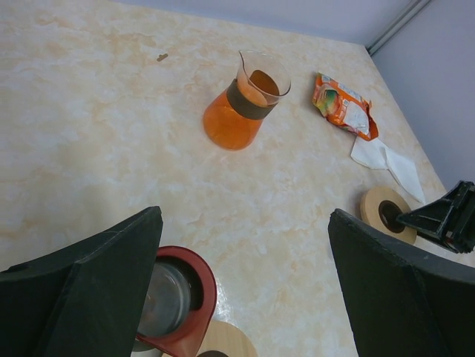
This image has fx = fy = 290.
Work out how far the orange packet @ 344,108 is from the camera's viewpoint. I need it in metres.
Around 0.598 m.
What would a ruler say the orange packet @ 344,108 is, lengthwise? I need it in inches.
Around 6.0 in long.
